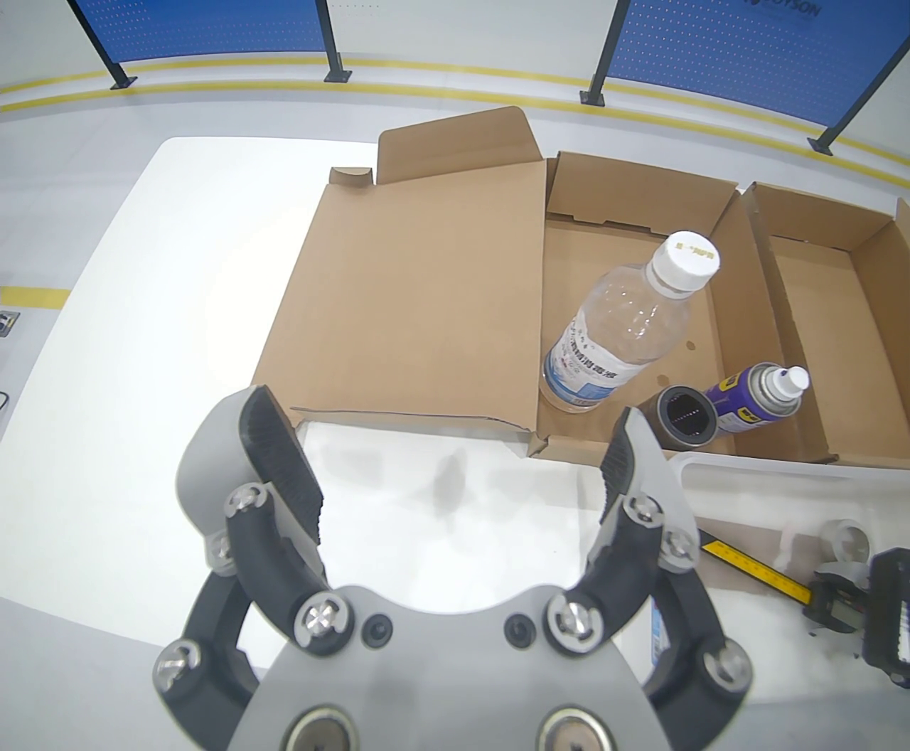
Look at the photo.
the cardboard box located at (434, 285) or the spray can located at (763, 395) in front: the spray can
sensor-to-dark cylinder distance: 27.2 cm
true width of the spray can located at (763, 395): 4.2 cm
